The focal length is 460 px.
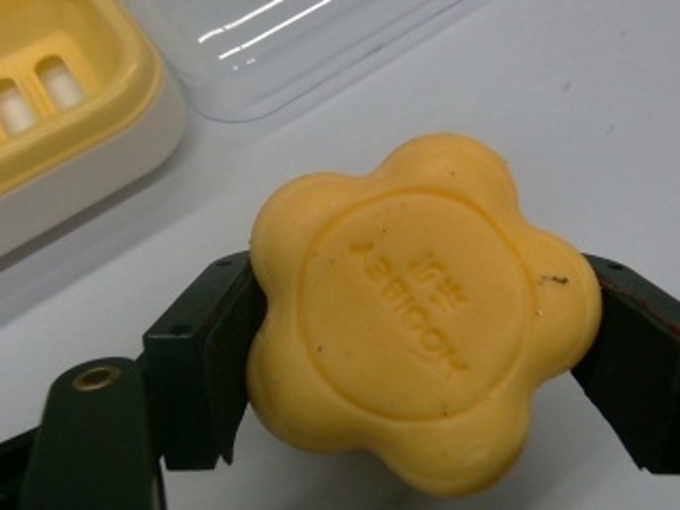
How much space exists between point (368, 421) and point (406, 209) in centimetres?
3.4

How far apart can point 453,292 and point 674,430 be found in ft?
0.133

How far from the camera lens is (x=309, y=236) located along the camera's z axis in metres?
0.074

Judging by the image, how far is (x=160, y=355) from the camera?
0.068 m

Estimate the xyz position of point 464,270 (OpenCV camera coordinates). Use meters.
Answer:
(0.019, 0.002, 0.071)

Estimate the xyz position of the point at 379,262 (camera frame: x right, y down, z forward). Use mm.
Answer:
(6, 1, 73)

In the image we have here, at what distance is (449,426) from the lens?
0.225 feet

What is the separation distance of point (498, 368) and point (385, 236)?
2.7cm

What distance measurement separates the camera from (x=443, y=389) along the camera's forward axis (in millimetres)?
70

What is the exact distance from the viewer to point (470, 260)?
0.071m

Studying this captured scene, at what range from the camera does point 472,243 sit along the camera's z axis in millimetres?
71

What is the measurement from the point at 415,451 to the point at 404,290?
24 millimetres

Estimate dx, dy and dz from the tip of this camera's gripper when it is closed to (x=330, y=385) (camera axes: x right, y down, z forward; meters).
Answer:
(-0.018, 0.013, -0.040)

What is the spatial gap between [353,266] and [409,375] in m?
0.019

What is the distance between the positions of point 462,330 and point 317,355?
23mm

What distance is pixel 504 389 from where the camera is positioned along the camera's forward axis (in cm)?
7.0

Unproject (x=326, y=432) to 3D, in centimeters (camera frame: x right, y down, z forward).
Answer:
(-0.2, 2.8, 7.2)

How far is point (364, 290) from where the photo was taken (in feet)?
0.240

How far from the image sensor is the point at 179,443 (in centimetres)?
7.2

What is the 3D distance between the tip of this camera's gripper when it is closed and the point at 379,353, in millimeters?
43
